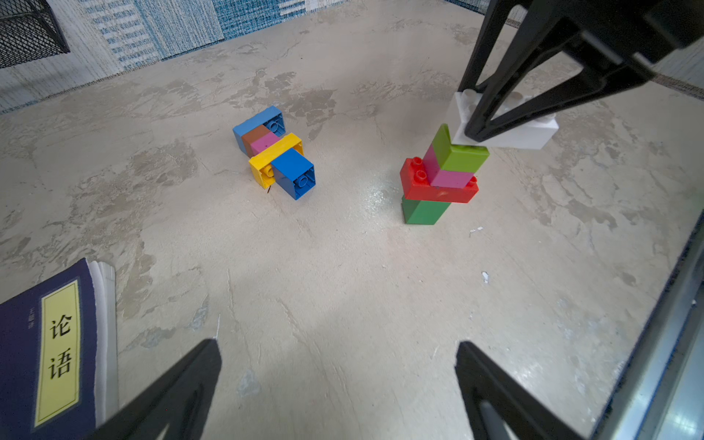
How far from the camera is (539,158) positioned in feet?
1.013

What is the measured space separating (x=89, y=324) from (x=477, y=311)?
0.317 m

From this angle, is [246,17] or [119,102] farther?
[246,17]

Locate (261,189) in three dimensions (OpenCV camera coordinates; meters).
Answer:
(-0.091, -0.026, 0.284)

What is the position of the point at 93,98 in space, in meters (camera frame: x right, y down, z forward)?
(-0.390, -0.169, 0.389)

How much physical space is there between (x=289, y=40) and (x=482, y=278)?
0.500 m

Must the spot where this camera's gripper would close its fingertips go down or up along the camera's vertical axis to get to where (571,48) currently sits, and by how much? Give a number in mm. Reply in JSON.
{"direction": "up", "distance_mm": 123}

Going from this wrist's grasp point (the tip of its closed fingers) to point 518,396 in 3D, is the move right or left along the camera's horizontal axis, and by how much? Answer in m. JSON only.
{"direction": "right", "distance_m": 0.048}

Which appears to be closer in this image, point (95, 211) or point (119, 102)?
point (95, 211)

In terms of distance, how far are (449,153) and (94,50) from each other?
1.946ft

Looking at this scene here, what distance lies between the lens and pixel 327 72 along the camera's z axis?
1.353ft

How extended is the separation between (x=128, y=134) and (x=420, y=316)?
423 millimetres

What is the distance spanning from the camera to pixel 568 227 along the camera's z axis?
25.6 cm

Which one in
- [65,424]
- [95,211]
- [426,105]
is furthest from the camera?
[426,105]

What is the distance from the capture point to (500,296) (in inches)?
8.61

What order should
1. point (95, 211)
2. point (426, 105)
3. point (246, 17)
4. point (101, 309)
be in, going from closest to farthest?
point (101, 309), point (95, 211), point (426, 105), point (246, 17)

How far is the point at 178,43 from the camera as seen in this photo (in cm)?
47.8

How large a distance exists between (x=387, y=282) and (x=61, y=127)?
0.489m

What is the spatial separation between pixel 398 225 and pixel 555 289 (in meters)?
0.149

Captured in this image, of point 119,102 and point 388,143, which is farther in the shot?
point 119,102

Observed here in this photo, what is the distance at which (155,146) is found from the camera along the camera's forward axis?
325 mm

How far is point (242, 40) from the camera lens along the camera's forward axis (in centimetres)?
48.3

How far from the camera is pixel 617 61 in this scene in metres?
0.107

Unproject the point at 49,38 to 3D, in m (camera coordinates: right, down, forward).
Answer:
(-0.381, -0.214, 0.320)

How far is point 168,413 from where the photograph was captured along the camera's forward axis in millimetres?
68

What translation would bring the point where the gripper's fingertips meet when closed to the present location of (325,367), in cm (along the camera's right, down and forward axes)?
(-1.2, 6.1, 9.6)

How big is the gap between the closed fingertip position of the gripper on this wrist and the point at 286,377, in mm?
121
